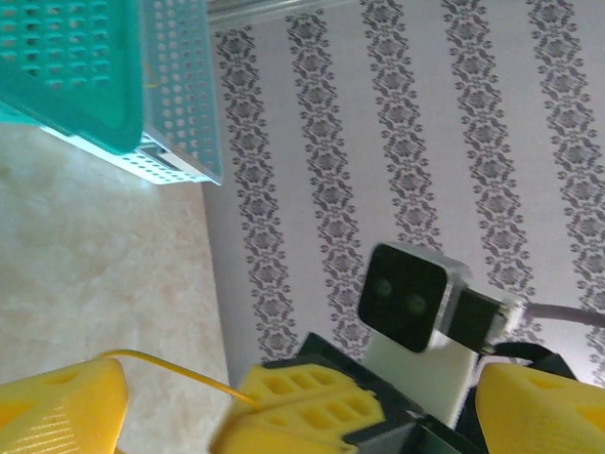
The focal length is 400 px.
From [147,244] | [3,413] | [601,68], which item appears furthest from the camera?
[601,68]

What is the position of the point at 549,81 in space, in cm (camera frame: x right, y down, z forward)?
(40.8, -24.0, 66.7)

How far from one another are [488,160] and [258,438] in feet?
2.188

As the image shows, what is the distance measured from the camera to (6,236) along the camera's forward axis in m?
0.260

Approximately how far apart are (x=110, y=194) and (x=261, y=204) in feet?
1.152

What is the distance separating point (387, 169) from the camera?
0.696 m

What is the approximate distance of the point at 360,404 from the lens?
151 mm

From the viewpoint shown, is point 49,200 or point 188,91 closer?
point 49,200

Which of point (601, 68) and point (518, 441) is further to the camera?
point (601, 68)

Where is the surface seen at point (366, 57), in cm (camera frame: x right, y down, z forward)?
(11.3, -29.5, 70.8)

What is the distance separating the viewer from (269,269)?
71.2 cm

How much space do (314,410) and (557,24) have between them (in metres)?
0.785

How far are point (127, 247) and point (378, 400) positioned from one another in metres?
0.323

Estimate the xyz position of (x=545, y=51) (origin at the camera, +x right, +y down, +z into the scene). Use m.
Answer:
(0.402, -0.290, 0.670)

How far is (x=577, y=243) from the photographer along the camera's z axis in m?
0.650

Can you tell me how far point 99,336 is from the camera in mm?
338

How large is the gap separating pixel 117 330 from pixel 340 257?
41.1 cm

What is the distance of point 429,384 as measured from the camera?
0.183m

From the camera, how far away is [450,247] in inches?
26.64

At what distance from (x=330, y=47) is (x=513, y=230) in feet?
1.454

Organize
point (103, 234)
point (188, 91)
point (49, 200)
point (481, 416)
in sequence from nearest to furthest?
point (481, 416) → point (49, 200) → point (103, 234) → point (188, 91)

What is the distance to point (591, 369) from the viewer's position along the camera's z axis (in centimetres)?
64.0
